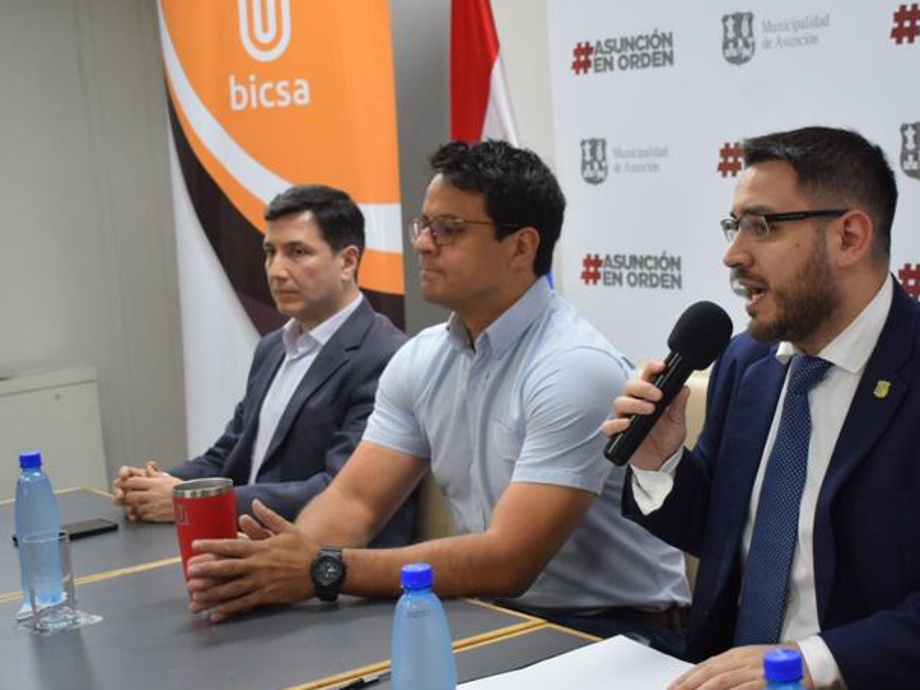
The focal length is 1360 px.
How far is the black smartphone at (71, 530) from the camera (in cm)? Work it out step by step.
Edges: (13, 544), (117, 522)
True span across the view ≈ 21.9 cm
Span in pixels = √((117 − 13)² + (544 − 522)²) = 106 px
Distance from the camera = focal length × true span / span in pixels = 1360 × 21.9 / 106 = 281.0 cm
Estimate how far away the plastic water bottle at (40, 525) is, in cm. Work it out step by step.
Edges: (29, 451), (29, 623)
True span across the view ≈ 30.8 cm
Span in pixels = 623 − 451 = 172 px
Distance from the camera = focal length × true span / span in pixels = 1360 × 30.8 / 172 = 243.5 cm
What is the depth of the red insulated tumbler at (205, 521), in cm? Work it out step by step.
Edges: (185, 480), (185, 574)
True span across the view ≈ 15.2 cm
Span in pixels = 574 − 480 = 94 px
Distance from the camera = focal length × true span / span in pixels = 1360 × 15.2 / 94 = 219.9 cm
